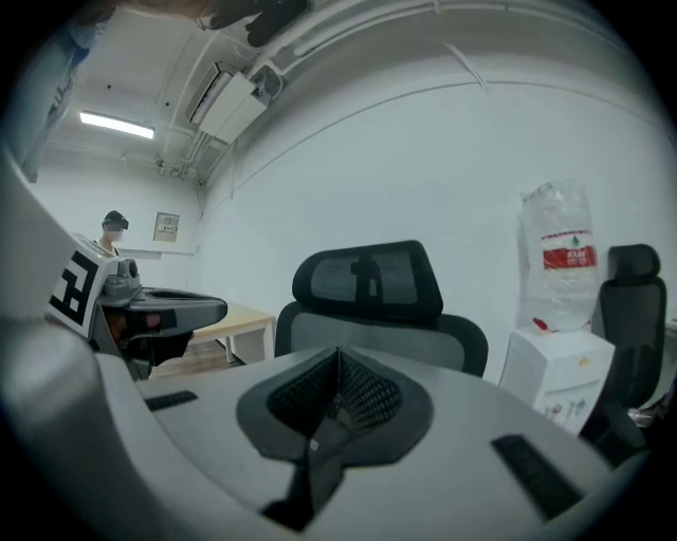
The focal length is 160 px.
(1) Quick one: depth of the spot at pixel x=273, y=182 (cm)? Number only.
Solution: 117.2
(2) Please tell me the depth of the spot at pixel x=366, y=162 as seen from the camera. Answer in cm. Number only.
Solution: 73.4
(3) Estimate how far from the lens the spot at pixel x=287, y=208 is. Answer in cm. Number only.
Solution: 104.6
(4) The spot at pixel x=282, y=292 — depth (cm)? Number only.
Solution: 103.6
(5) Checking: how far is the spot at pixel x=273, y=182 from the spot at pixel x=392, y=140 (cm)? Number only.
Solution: 96.5
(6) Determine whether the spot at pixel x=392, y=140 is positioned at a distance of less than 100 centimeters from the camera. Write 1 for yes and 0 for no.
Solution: 1
